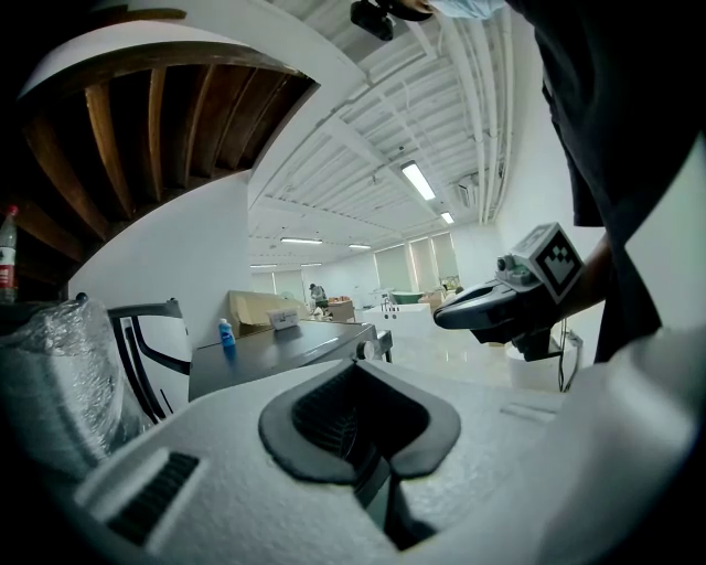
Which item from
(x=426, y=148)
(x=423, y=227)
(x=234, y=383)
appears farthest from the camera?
(x=423, y=227)

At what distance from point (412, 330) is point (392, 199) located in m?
2.770

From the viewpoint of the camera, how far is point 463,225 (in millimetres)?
4339

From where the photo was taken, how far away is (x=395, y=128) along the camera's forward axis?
145.8 centimetres

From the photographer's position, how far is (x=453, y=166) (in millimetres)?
2148

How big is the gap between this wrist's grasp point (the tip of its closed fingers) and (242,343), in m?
0.695

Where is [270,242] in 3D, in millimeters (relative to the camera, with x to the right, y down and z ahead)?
(-2323, -1009, 4323)

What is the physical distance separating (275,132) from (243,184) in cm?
72.1

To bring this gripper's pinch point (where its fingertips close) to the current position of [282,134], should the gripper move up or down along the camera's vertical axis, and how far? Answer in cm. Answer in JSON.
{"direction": "up", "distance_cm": 130.4}

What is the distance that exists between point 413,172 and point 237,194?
2079mm

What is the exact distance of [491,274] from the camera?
4.005 metres

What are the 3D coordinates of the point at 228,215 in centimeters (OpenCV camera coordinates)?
(-129.3, -64.8, 142.9)

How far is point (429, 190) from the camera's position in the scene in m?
2.312

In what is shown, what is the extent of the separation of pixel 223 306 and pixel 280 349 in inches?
52.47

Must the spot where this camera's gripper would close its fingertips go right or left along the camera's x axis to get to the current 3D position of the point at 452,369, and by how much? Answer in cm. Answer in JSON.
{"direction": "right", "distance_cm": 130.9}

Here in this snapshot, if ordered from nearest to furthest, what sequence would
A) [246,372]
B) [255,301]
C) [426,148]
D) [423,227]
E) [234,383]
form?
[234,383], [246,372], [255,301], [426,148], [423,227]

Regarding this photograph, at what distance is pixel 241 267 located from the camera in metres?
1.531

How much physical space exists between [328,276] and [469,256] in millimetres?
4518

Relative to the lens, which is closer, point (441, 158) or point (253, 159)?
point (253, 159)

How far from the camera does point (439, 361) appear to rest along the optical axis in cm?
214.8

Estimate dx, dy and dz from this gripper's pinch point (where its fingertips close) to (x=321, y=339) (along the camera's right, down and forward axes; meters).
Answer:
(-0.117, 0.152, 0.425)

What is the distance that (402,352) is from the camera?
2726 mm

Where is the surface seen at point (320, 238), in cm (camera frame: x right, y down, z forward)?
(-97.3, -114.5, 471.1)

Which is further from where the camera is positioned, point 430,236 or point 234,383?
point 430,236

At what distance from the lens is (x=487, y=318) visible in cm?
15.3

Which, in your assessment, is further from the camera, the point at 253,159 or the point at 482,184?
the point at 482,184

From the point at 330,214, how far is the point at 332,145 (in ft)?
6.166
